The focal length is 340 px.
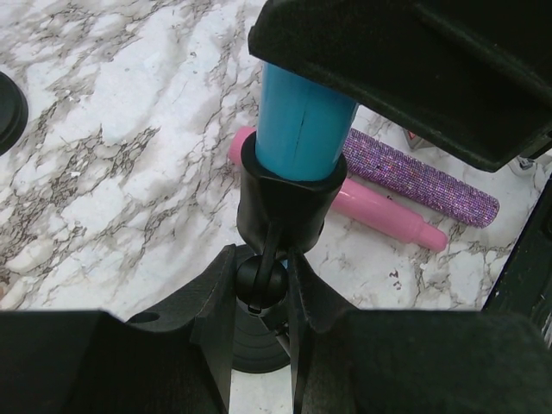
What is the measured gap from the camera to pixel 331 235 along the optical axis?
1.127 ft

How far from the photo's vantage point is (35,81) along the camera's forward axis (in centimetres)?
35.0

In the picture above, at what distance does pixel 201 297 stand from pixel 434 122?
0.080 metres

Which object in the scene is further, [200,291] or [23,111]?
[23,111]

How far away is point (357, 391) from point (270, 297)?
105mm

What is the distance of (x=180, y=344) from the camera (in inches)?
2.34

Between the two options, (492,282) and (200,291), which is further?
(492,282)

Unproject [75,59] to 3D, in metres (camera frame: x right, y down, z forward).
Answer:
(-0.222, -0.166, 0.364)

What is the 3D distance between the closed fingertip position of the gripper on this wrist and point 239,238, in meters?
0.184

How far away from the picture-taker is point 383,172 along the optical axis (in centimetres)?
34.1

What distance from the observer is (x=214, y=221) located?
331 millimetres

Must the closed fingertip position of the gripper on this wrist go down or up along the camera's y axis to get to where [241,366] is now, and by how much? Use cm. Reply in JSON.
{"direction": "down", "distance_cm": 11.4}

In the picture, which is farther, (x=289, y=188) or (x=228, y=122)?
(x=228, y=122)

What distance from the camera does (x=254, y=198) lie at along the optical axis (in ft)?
0.435

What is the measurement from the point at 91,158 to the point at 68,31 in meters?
0.162

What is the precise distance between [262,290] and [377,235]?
0.244 metres

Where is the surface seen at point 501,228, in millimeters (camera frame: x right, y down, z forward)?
(249, 19, 375)

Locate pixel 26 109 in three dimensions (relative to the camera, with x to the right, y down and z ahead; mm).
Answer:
(-254, -102, 336)

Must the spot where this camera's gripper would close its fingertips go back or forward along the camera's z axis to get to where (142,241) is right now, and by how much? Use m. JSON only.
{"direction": "forward", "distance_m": 0.166}

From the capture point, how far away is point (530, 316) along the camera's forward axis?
0.347 m

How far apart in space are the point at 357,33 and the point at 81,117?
0.351 metres

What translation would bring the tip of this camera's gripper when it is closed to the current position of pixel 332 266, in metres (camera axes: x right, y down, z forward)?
(0.060, 0.036, 0.185)

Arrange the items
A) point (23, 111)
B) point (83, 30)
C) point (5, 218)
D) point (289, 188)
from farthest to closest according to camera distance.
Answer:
point (83, 30), point (23, 111), point (5, 218), point (289, 188)

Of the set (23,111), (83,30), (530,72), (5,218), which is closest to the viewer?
(530,72)

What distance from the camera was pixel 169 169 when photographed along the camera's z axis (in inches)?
13.42

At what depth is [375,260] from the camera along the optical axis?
1.122 feet

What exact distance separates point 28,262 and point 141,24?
0.286 m
